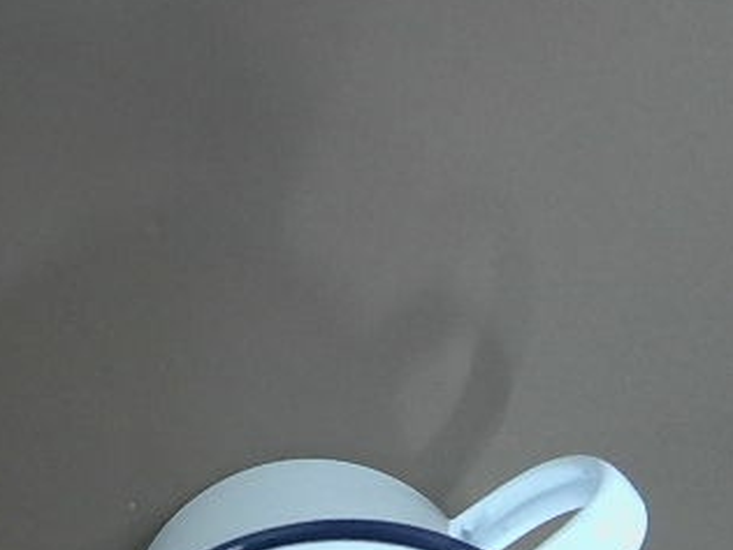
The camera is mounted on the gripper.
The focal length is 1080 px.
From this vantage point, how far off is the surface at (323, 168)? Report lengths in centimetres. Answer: Approximately 28.2 cm.
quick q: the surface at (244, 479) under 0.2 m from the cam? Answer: No
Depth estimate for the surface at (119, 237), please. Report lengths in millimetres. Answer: Depth: 276 mm.
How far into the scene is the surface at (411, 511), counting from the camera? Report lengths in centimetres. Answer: Around 27.0 cm.
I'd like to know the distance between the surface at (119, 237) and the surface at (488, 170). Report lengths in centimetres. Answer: Close to 9.8 cm.
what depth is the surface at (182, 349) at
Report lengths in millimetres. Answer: 278 mm from the camera.
